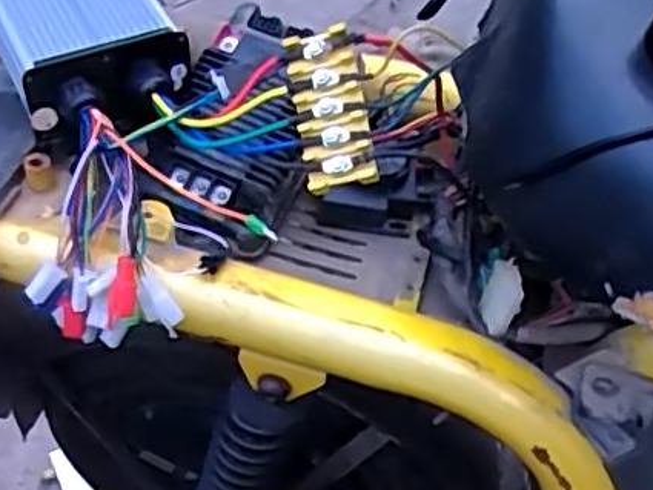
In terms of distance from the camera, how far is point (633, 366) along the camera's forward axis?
0.482m

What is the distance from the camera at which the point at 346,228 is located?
0.556 m

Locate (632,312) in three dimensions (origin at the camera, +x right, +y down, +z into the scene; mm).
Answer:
(119, 27, 346)

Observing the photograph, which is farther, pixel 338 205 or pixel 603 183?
pixel 338 205

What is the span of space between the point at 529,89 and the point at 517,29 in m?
0.042

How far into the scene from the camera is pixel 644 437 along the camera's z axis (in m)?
0.460

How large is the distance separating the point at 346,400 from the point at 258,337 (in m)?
0.177

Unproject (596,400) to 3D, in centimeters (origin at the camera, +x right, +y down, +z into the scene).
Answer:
(14.1, 8.2, 45.8)

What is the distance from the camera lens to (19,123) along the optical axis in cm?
49.3

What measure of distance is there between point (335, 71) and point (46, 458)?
0.710 meters

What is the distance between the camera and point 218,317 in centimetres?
44.9

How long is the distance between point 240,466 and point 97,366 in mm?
183

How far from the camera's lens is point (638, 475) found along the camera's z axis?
46.0cm

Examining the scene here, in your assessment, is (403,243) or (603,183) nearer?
(603,183)

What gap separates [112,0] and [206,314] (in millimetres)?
303

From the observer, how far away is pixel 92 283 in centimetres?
43.0

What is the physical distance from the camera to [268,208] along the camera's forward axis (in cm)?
51.5

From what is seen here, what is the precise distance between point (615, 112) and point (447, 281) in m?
0.178

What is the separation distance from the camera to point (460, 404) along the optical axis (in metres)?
0.451

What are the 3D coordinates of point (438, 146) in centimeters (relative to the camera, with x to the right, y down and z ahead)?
(7.1, -6.3, 56.2)
